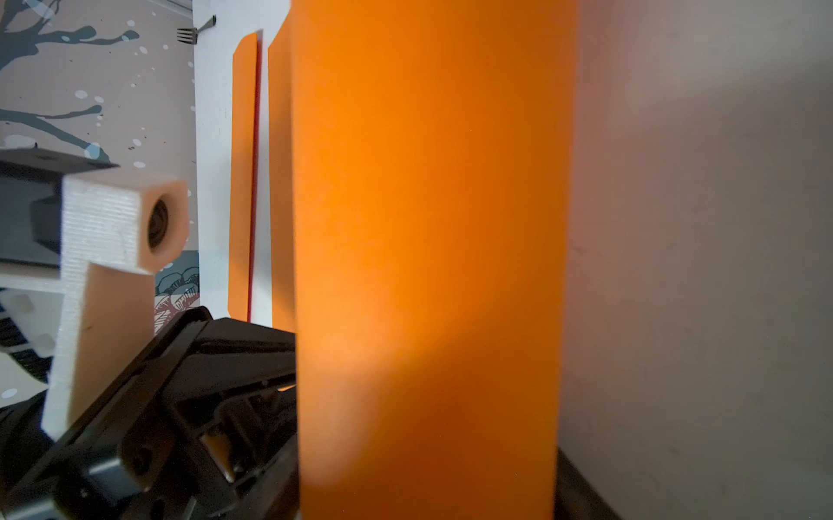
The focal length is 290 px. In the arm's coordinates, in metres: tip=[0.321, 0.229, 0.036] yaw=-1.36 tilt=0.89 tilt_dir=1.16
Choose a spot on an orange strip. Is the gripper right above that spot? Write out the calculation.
Orange strip: pixel (244, 66)
Where the gripper would land: (470, 395)
Gap right in the picture ≈ -0.270 m
Gap up in the picture ≈ 0.232 m
Picture right, in the arm's axes = (cos(yaw), sin(yaw)) = (cos(-1.36), sin(-1.36)) = (0.209, -0.978)
Picture up, in the arm's axes = (-sin(yaw), cos(yaw)) = (0.978, 0.209)
Move = gap right × picture right + gap up × picture up = -0.270 × (0.209, -0.978) + 0.232 × (0.978, 0.209) = (0.170, 0.313) m
New position = tip + move = (0.321, 0.229) + (0.170, 0.313) = (0.491, 0.542) m
Length of the move = √(0.170² + 0.313²) = 0.356 m
Lined up (within 0.02 m)? 0.356 ≥ 0.02, so no
